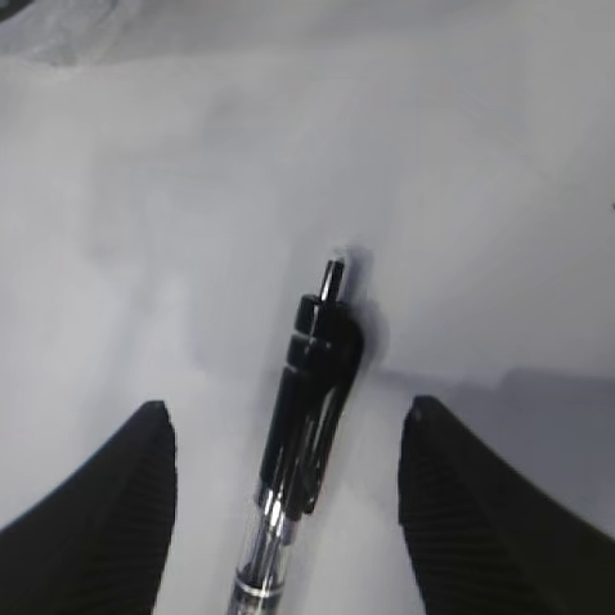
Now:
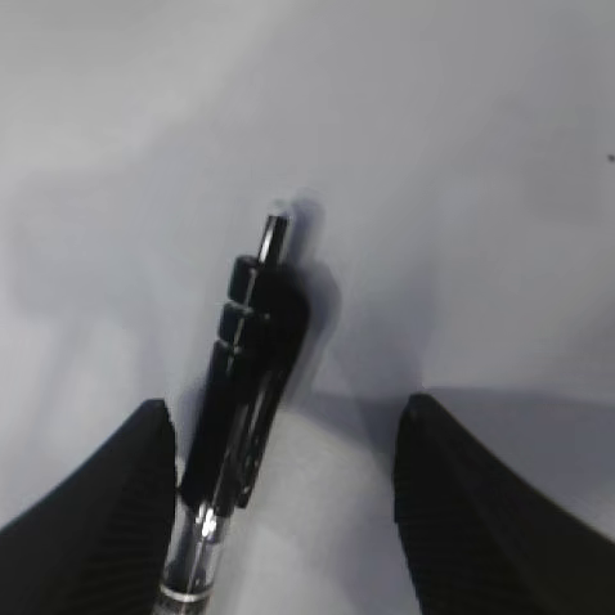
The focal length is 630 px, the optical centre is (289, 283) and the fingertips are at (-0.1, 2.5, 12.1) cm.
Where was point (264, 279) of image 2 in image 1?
[325, 314]
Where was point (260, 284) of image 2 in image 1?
[322, 318]
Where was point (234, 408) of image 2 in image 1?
[303, 422]
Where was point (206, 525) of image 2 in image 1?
[279, 527]
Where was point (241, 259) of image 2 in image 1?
[306, 297]
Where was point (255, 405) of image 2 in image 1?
[319, 419]
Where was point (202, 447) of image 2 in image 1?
[275, 456]
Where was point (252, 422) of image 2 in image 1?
[317, 435]
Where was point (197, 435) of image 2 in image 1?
[272, 445]
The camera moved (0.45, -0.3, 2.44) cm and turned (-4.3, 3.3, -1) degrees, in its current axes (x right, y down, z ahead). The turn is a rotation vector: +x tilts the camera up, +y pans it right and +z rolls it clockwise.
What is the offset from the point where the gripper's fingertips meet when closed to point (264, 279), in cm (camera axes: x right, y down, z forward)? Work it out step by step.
Match in image 1: (325, 314)
Lens distortion: small
Without the rotation = (325, 314) rotated by (4.3, -3.3, 1) degrees = (289, 267)
Parallax in x = 289 - 264 = 25 px
Pixels from centre = 289 - 289 = 0 px
Depth = (focal length * move right - pixels from centre * move ahead) / parallax = (630 * 0.45 - 0 * 2.44) / 25 = (283.5 - 0) / 25 = 283.5 / 25 = 11.3 cm
Right of the camera = (x - centre x) * depth / focal length = (264 - 289) * 11.3 / 630 = -0.4 cm
Down from the camera = (y - centre y) * depth / focal length = (279 - 283) * 11.3 / 630 = -0.1 cm
Offset = (right, down, depth) - fingertips = (-0.4, -0.1, 11.3) - (-0.1, 2.5, 12.1) = (-0.3, -2.6, -0.8) cm
Would closing now pinch that exact spot? no
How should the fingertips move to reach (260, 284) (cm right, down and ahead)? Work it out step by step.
Match in image 1: (322, 318)
Lens distortion: small
Without the rotation = (322, 318) rotated by (4.3, -3.3, 1) degrees = (285, 271)
Parallax in x = 285 - 260 = 25 px
Pixels from centre = 285 - 289 = -4 px
Depth = (focal length * move right - pixels from centre * move ahead) / parallax = (630 * 0.45 - (-4) * 2.44) / 25 = (283.5 - (-9.76)) / 25 = 293.26 / 25 = 11.7 cm
Right of the camera = (x - centre x) * depth / focal length = (260 - 289) * 11.7 / 630 = -0.5 cm
Down from the camera = (y - centre y) * depth / focal length = (284 - 283) * 11.7 / 630 = 0.0 cm
Offset = (right, down, depth) - fingertips = (-0.5, 0.0, 11.7) - (-0.1, 2.5, 12.1) = (-0.4, -2.5, -0.4) cm
Would closing now pinch that exact spot? no
